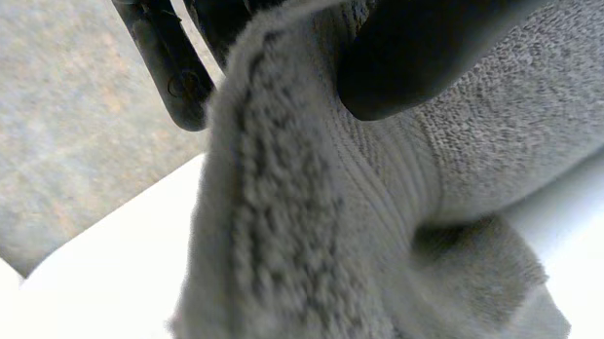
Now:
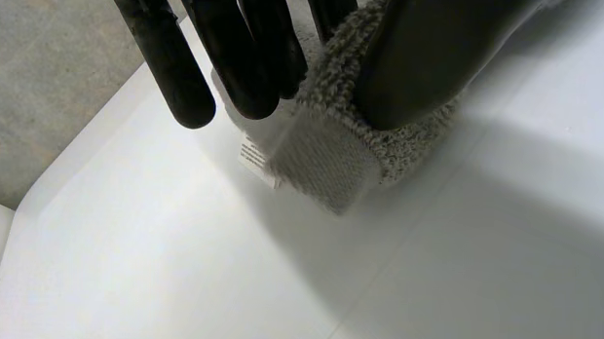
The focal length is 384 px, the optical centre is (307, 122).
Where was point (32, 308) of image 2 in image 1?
out of view
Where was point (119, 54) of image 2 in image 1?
[163, 155]
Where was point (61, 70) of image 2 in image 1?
[111, 160]
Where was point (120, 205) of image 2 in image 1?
[138, 325]
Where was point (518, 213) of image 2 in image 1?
out of view
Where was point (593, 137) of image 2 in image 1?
out of view
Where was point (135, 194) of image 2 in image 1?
[155, 319]
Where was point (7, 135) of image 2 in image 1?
[45, 207]
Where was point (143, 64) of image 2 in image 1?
[180, 168]
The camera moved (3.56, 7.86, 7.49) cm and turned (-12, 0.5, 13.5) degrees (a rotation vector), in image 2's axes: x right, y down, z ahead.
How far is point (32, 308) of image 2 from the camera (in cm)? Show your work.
Same point in image 1: out of view, so can't triangulate
Depth ≈ 31.6 cm
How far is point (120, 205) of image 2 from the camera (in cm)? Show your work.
Same point in image 1: (138, 325)
Lens distortion: small
With the camera's turn undone = (138, 325) rotated by (12, -0.5, -13.5) degrees = (188, 262)
Shift in x = 188 − 120 = 68 px
Pixels from centre = 188 − 307 = -119 px
Depth = (focal length × move right − pixels from centre × move ahead) / shift = (384 × 3.56 − (-119) × 7.49) / 68 = (1367.04 − (-891.31)) / 68 = 2258.35 / 68 = 33.2 cm
